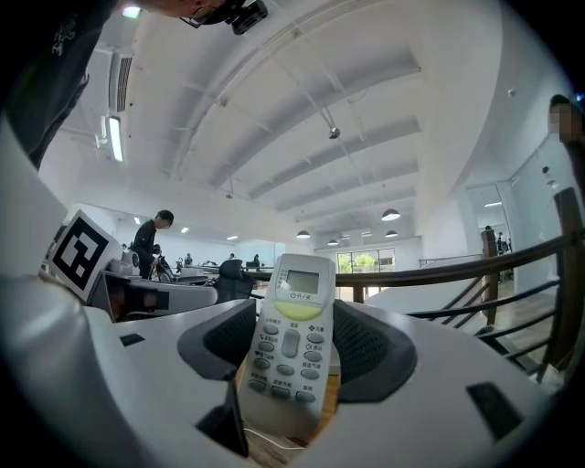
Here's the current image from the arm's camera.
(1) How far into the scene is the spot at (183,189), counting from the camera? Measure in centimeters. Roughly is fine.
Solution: around 376 cm
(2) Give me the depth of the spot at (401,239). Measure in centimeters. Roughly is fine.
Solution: around 511 cm
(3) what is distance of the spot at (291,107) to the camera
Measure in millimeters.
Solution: around 2023 mm
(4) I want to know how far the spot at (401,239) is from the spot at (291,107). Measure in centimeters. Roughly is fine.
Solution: around 620 cm
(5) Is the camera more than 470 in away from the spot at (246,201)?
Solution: no
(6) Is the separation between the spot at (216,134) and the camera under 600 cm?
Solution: yes
